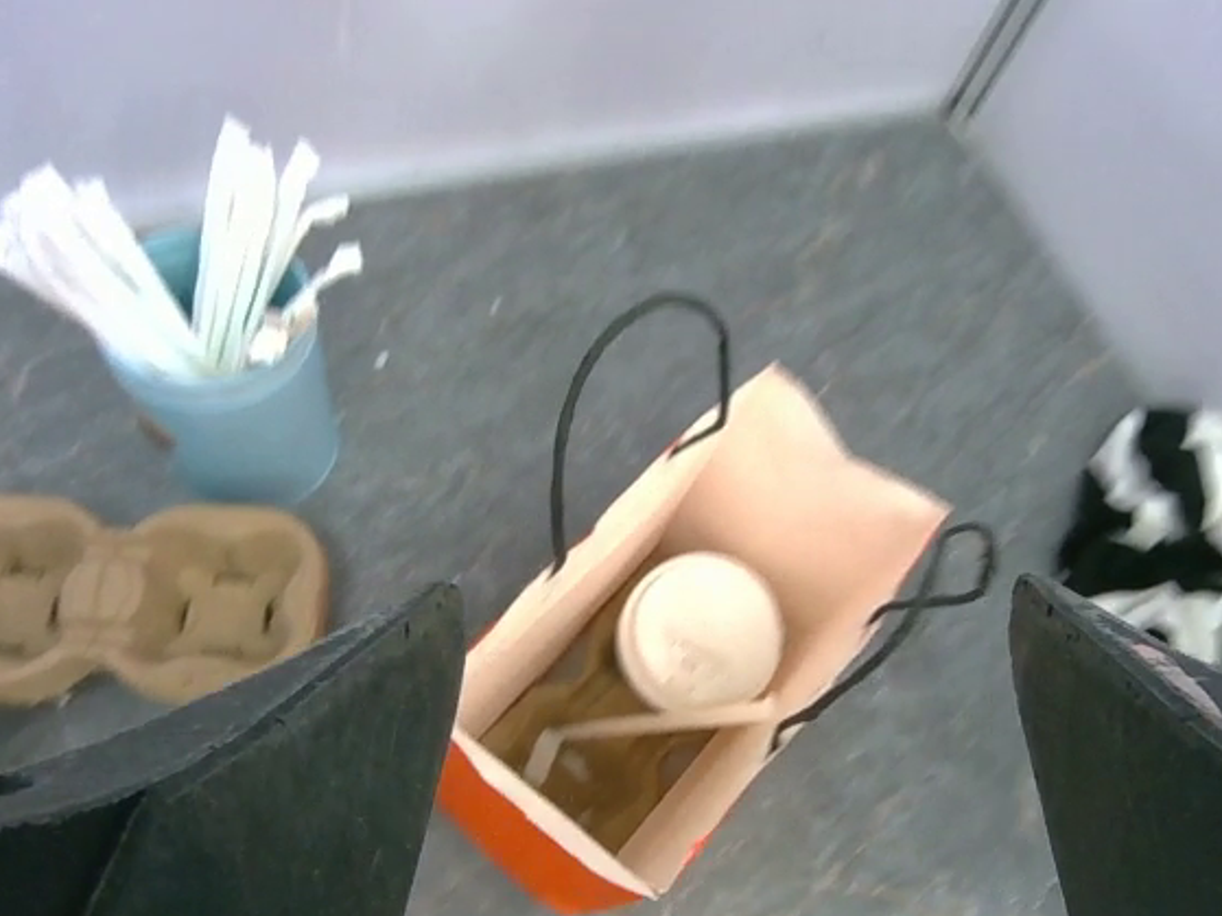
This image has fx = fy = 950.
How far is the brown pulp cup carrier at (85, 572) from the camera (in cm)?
51.5
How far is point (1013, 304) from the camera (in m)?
0.888
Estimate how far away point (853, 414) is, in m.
0.778
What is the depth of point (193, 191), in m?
0.693
